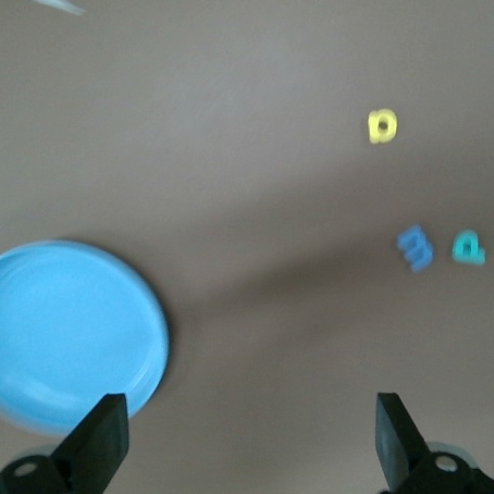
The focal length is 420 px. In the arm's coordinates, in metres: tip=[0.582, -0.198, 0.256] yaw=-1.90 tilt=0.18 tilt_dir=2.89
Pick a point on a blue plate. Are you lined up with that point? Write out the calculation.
Blue plate: at (60, 328)
Going straight down, the gripper lands at: (265, 237)
Gap right in the image: about -0.210 m
Gap up in the image: about -0.089 m
Image right, in the arm's axes = (cos(yaw), sin(yaw)) = (cos(-1.90), sin(-1.90)) = (-0.323, -0.946)
Image up, in the arm's axes = (-sin(yaw), cos(yaw)) = (0.946, -0.323)
Move = gap right * image right + gap up * image up = -0.210 * (-0.323, -0.946) + (-0.089) * (0.946, -0.323) = (-0.016, 0.227) m
New position = tip + move = (0.582, -0.198) + (-0.016, 0.227) = (0.566, 0.029) m
Distance to move = sqrt((-0.016)^2 + 0.227^2) = 0.228 m
Lined up (within 0.02 m)? 0.228 >= 0.02, so no
